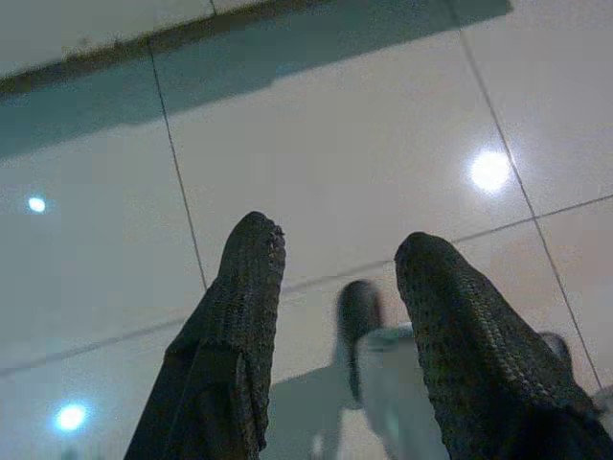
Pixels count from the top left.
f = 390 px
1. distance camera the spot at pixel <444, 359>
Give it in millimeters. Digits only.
73
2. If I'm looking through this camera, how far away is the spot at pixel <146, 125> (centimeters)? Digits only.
70.3
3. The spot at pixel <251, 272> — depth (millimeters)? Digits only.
78
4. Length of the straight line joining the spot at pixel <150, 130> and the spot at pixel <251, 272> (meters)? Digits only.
0.706
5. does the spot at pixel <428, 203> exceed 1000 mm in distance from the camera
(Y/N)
N.
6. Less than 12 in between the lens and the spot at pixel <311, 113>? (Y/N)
N.
